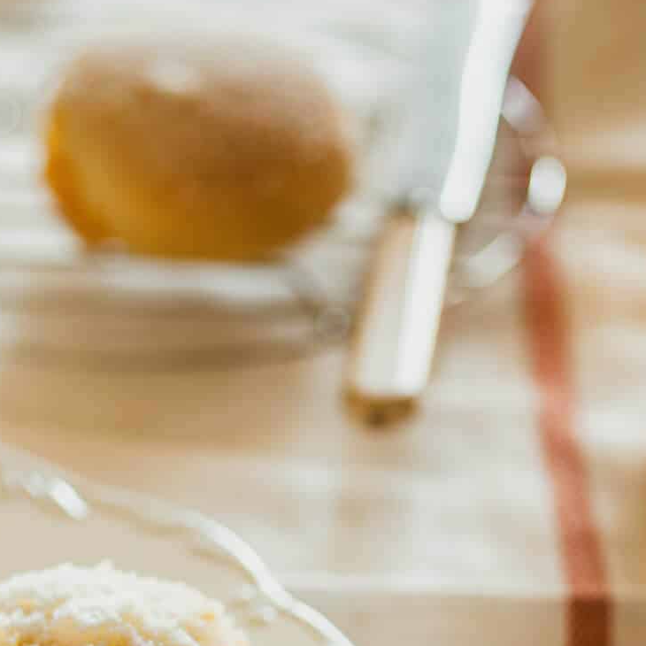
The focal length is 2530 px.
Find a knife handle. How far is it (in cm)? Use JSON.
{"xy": [399, 314], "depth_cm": 68.0}
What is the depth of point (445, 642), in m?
0.616
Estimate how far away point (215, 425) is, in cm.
68.1
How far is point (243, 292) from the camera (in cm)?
72.8
